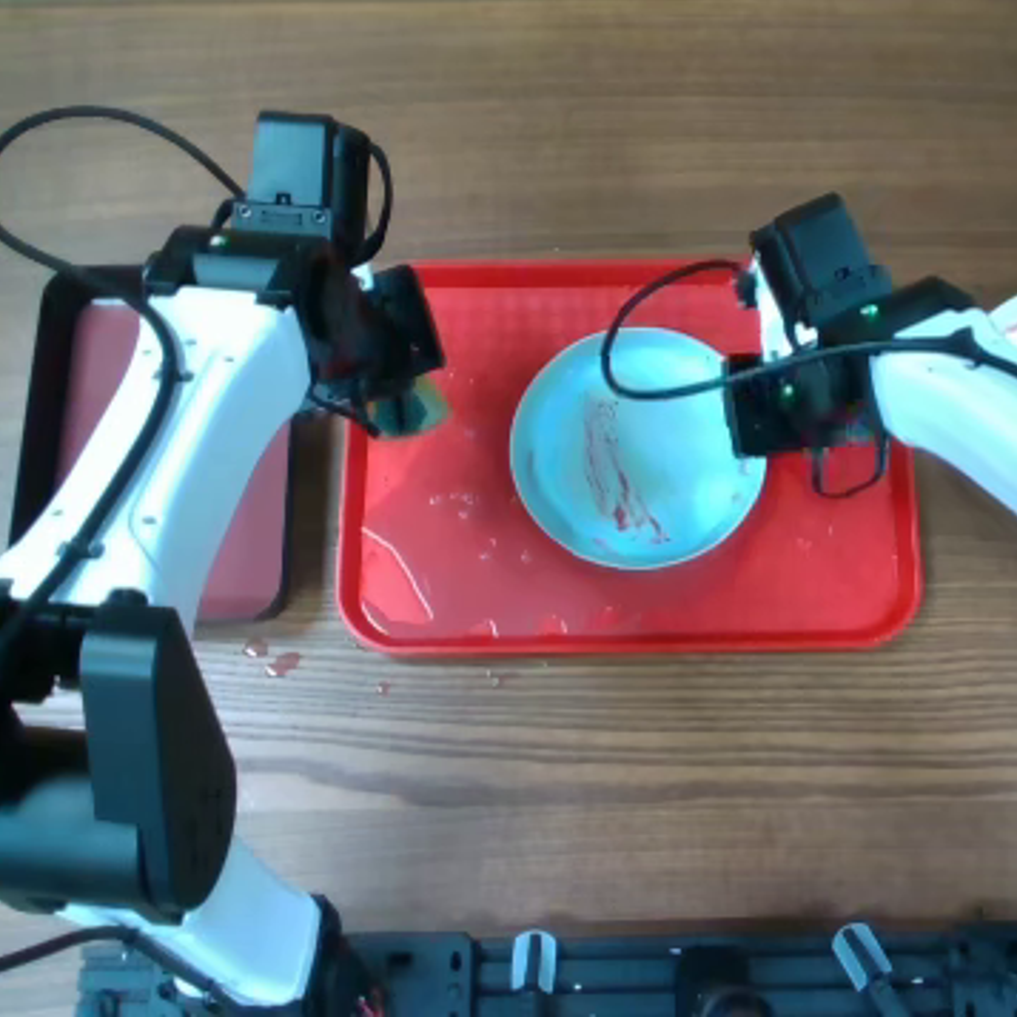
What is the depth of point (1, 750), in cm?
47.1
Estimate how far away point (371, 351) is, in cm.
72.7
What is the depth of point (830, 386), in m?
0.687
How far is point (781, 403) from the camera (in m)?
0.827
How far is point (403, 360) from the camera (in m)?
0.768
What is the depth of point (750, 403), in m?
0.843
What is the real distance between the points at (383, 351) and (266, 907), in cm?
30.7
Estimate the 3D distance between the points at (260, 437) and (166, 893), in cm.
19.7
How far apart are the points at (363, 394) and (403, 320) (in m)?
0.050
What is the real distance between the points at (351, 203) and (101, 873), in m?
0.362
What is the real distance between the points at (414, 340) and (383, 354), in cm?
2.6
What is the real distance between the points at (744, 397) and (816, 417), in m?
0.062
